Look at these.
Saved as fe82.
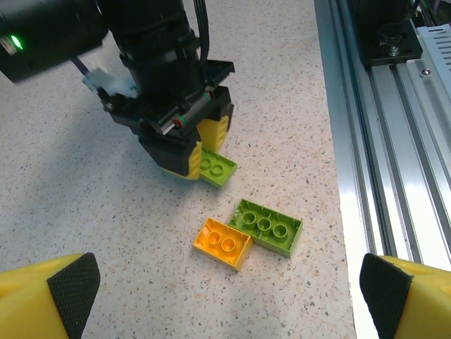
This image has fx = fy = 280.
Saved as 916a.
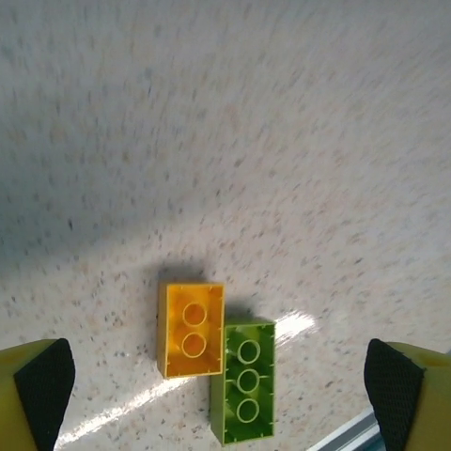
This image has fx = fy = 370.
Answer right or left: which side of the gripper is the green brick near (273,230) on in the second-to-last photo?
right
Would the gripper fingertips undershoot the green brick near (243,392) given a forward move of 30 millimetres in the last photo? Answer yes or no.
Yes.
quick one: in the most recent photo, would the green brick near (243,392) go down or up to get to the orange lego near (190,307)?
up
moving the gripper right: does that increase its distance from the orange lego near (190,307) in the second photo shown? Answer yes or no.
Yes.
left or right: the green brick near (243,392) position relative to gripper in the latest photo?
right
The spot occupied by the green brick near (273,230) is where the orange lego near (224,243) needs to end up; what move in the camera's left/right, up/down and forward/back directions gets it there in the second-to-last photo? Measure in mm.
right by 45, up by 15, back by 6
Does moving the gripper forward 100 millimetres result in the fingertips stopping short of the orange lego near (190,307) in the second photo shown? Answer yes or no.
No.
